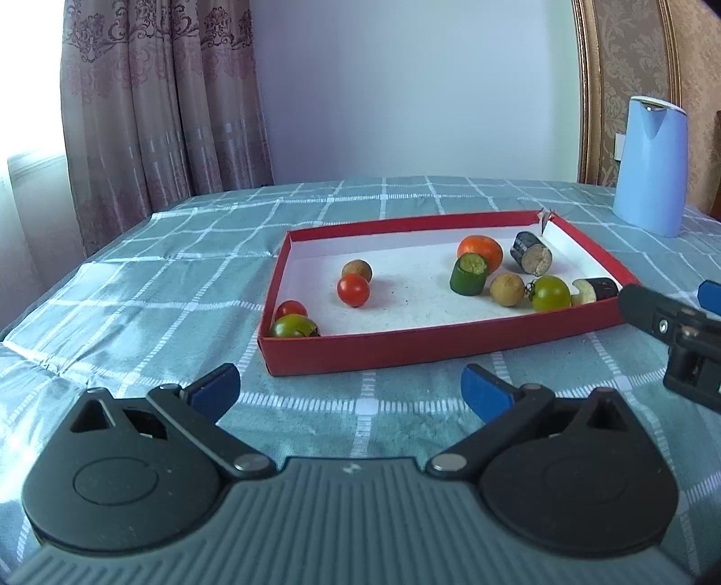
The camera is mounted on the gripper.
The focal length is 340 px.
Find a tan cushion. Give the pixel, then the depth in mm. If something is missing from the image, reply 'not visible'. not visible
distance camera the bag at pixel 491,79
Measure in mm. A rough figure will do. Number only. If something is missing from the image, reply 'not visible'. not visible
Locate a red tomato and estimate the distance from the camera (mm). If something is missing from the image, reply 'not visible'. 354,290, 276 mm
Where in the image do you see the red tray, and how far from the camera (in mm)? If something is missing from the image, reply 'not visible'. 442,349, 212 mm
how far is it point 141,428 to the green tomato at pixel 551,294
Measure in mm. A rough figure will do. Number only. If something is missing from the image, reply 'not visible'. 273
